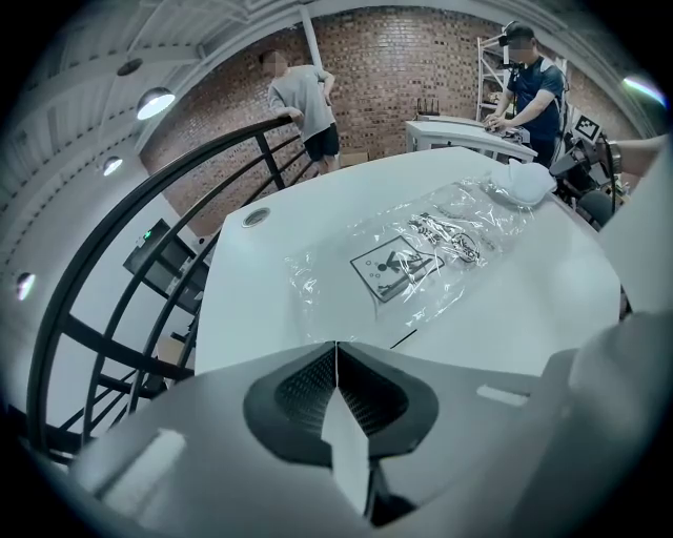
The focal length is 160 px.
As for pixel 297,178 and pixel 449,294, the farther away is pixel 297,178.
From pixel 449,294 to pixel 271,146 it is 319 cm.
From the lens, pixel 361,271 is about 18 cm away.
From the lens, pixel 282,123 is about 106 cm away.
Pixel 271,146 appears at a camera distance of 225 cm.
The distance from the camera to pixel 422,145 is 70 cm.
